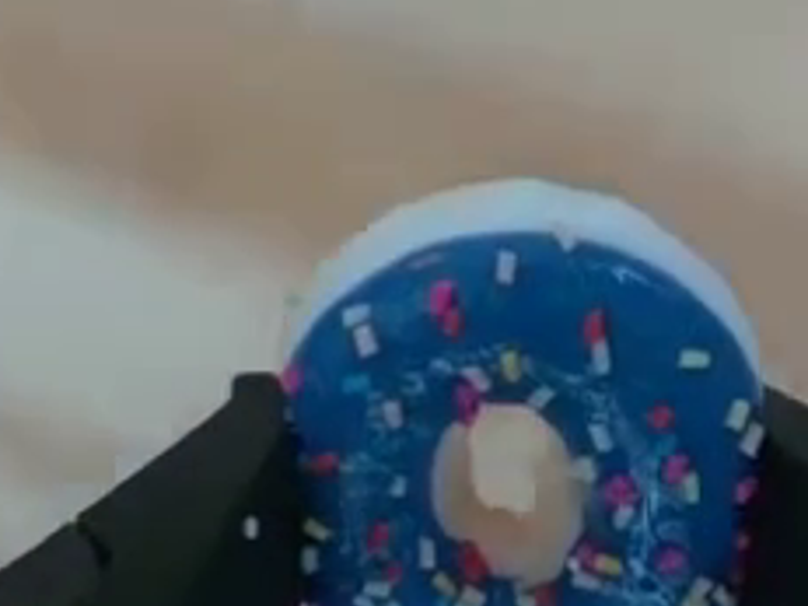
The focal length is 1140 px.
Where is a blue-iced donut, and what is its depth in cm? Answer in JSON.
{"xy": [515, 299], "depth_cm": 8.8}
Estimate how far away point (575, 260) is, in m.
0.09
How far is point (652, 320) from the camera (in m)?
0.09
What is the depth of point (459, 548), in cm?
9.3
